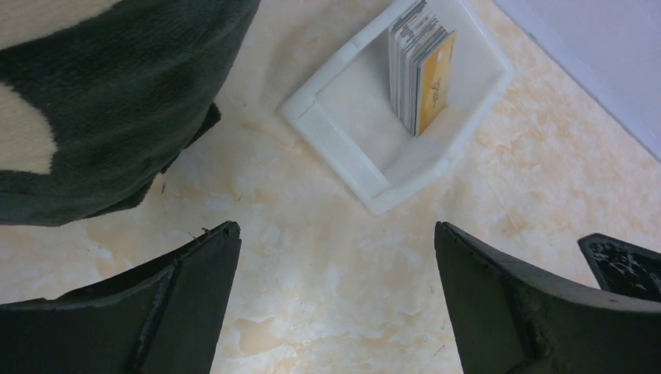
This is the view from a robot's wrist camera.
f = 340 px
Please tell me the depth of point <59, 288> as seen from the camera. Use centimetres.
about 21.6 cm
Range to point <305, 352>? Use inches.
about 11.0 in
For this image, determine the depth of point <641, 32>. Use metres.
about 0.418 m
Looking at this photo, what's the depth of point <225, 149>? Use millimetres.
about 270 mm
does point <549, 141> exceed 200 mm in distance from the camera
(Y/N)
Y
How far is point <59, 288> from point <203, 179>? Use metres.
about 0.114 m
